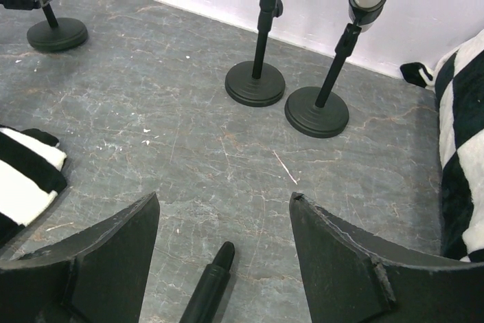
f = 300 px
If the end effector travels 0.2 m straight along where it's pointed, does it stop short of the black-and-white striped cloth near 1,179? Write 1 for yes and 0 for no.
0
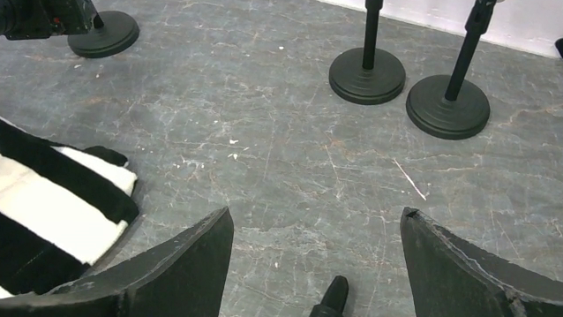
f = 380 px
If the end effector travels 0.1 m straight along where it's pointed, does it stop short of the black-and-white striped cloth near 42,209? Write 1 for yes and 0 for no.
1
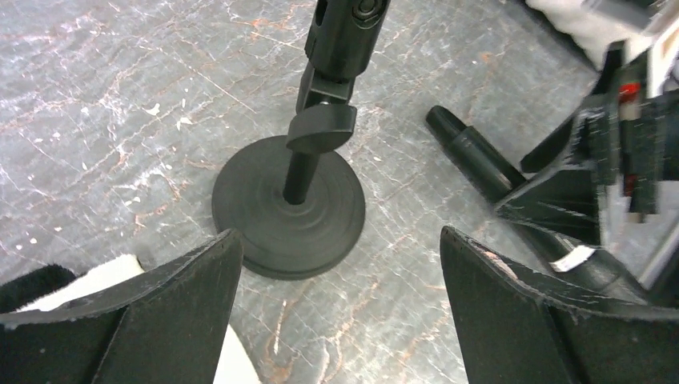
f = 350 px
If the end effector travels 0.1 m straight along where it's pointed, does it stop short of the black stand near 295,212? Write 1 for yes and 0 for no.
0
